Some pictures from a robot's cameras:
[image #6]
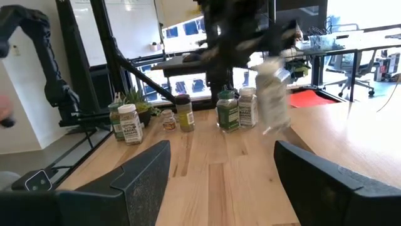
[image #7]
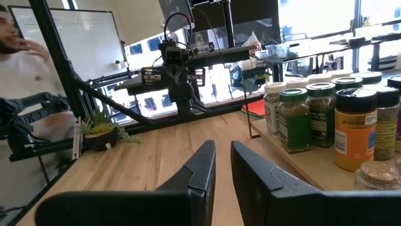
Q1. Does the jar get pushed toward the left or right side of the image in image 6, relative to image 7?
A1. Left.

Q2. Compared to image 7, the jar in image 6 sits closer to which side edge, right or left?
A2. Left.

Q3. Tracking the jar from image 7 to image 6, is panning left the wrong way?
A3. No.

